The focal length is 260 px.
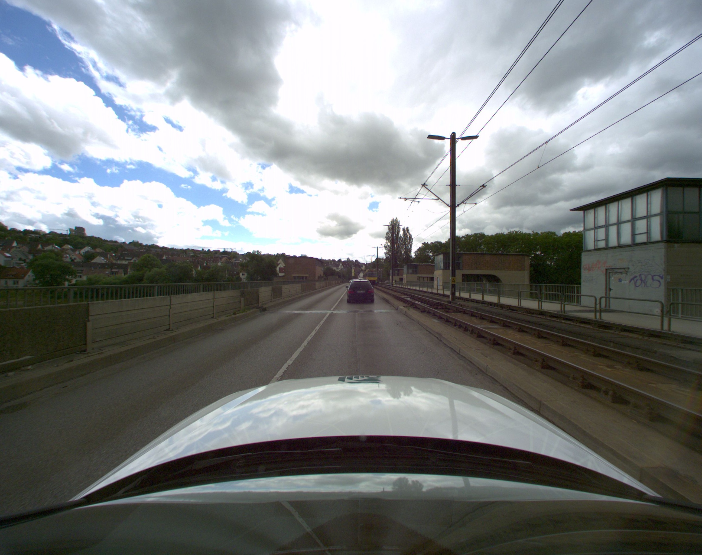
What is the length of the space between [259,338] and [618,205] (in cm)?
1695

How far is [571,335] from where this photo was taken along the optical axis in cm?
615

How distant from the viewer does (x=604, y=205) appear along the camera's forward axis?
13.4m

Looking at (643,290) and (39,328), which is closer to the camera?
(39,328)

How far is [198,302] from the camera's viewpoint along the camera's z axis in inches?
324

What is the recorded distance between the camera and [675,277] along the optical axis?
10.6 m

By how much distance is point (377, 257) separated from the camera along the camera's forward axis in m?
67.2

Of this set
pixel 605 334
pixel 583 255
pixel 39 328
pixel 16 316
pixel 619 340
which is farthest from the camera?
pixel 583 255

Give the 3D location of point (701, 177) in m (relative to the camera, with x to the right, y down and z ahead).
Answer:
(13.63, -3.82, 10.36)

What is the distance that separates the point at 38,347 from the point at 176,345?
2.11 metres

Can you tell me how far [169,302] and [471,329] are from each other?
800 cm

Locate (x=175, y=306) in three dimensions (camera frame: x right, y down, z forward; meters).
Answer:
(-4.96, 0.84, 7.24)

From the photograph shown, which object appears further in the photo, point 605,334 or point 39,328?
point 605,334

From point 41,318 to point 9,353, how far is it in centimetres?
59

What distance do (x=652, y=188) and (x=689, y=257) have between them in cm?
311

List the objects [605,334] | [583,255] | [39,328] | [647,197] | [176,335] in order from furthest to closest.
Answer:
[583,255]
[647,197]
[176,335]
[605,334]
[39,328]

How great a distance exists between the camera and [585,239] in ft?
47.6

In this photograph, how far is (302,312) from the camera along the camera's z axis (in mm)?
11836

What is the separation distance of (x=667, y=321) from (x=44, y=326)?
667 inches

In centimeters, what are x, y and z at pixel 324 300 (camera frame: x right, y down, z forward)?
(-225, 171, 1866)

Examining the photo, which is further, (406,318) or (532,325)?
(406,318)

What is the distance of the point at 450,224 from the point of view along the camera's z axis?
15.0 metres

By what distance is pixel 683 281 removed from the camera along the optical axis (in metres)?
10.6
